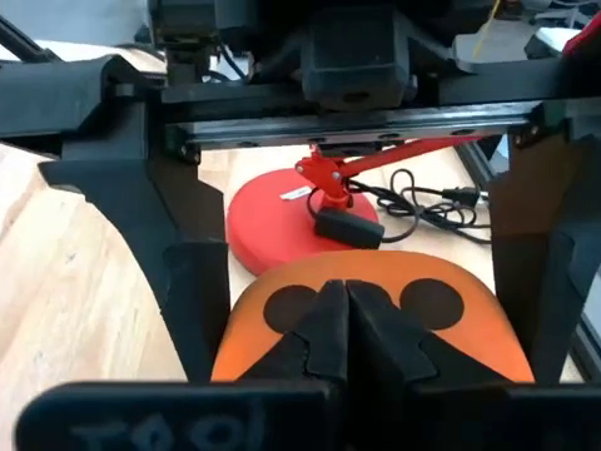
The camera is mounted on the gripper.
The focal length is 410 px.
Taking point (59,138) as the reference, point (236,253) is farther away by 0.211 m.
Point (249,206) lies at roughly 0.311 m from the camera.
Point (329,231) lies at roughly 0.292 m from the camera.
The distance between the lens and point (591,162) is 0.084 m.
